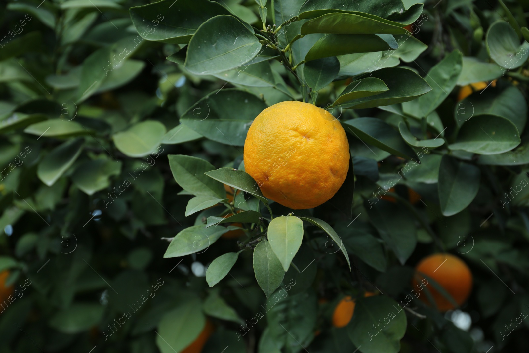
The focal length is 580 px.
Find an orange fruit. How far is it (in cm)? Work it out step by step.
Pixel: (297, 154)
Edge pixels: (265, 109), (328, 199)
Apparent size = √((328 − 265)² + (199 − 109)²) = 110 px
Actual size ≈ 7.7 cm
Depth = focal length × actual size ÷ apparent size = 580 × 7.7 ÷ 110 = 40.6 cm
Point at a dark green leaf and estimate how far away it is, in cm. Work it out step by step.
Pixel: (221, 46)
Edge pixels: (185, 60), (253, 34)
Apparent size = √((253 − 185)² + (60 − 34)²) = 73 px
Actual size ≈ 4.9 cm
Depth = focal length × actual size ÷ apparent size = 580 × 4.9 ÷ 73 = 38.9 cm
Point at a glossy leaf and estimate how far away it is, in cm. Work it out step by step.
Pixel: (349, 45)
Edge pixels: (309, 50), (393, 39)
Apparent size = √((393 − 309)² + (50 − 39)²) = 85 px
Actual size ≈ 6.1 cm
Depth = focal length × actual size ÷ apparent size = 580 × 6.1 ÷ 85 = 41.6 cm
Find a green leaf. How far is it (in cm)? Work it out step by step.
Pixel: (348, 24)
Edge pixels: (303, 23), (407, 31)
Apparent size = √((407 − 303)² + (31 − 23)²) = 104 px
Actual size ≈ 7.0 cm
Depth = focal length × actual size ÷ apparent size = 580 × 7.0 ÷ 104 = 39.0 cm
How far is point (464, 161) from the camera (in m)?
0.542
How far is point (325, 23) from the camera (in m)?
0.394
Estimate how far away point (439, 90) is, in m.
0.521
